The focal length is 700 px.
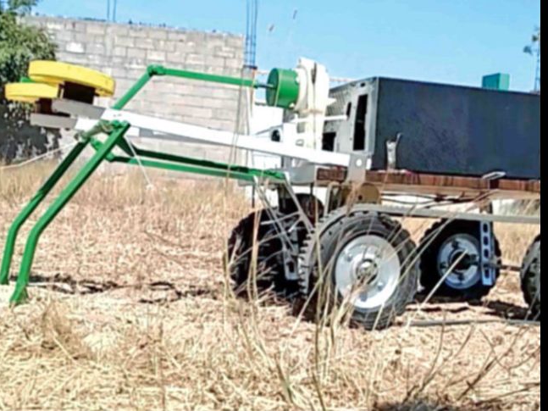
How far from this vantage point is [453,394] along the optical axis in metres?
2.57

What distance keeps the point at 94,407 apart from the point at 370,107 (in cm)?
255

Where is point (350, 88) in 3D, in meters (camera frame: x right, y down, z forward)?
(0.48, -0.74, 4.43)

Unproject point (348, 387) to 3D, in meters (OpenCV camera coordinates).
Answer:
(0.27, 0.66, 2.52)

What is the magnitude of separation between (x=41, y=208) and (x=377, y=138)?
4.58 meters

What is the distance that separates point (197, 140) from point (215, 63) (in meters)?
7.90

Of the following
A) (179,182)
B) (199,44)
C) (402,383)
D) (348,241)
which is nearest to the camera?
(402,383)

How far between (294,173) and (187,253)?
186 centimetres

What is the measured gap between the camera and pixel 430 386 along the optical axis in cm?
263

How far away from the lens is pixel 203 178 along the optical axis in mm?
6782

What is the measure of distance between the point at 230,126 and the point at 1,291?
754 cm

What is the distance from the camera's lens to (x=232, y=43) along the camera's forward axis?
11.6 m

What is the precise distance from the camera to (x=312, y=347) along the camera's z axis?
3068mm

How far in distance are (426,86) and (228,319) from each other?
210 cm

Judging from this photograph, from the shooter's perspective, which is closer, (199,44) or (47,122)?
(47,122)

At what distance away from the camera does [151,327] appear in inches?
123

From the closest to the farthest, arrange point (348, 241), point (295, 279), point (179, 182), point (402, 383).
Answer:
point (402, 383) < point (348, 241) < point (295, 279) < point (179, 182)

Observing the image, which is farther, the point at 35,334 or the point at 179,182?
the point at 179,182

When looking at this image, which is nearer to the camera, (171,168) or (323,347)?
(323,347)

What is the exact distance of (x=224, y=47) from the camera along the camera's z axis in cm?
1159

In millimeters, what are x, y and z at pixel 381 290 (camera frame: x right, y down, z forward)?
(581, 458, 3791)

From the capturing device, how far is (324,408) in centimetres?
230

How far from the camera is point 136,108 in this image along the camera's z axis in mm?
10807
